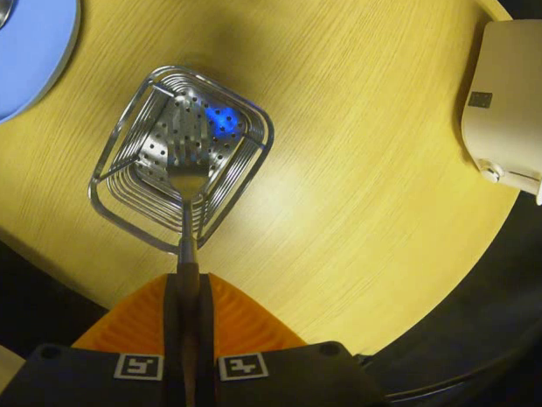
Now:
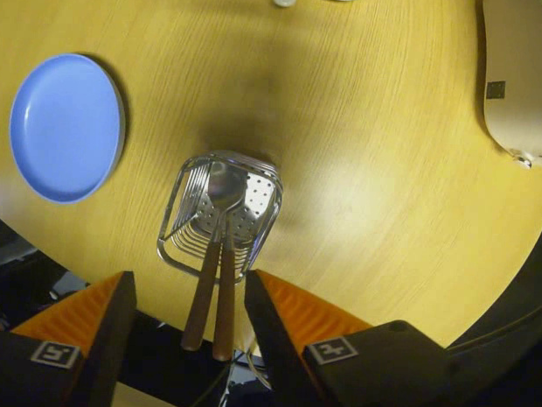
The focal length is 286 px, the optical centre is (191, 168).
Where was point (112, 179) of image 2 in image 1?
[43, 101]
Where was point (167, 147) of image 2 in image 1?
[116, 73]
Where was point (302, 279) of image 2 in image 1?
[242, 254]
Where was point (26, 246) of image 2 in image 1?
out of view
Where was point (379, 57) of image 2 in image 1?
[375, 35]
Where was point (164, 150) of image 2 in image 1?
[112, 77]
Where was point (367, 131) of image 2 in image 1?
[347, 101]
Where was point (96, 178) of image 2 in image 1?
[24, 99]
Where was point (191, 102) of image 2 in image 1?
[160, 28]
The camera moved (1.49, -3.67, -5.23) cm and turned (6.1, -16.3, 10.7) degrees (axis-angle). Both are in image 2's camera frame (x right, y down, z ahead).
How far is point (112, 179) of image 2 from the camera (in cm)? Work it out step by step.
In image 1: (43, 101)
Lens distortion: too large to triangulate
Depth by eye: about 33.7 cm
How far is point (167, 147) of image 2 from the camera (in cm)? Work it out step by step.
In image 1: (116, 73)
Lens distortion: too large to triangulate
Depth by eye: about 30.9 cm
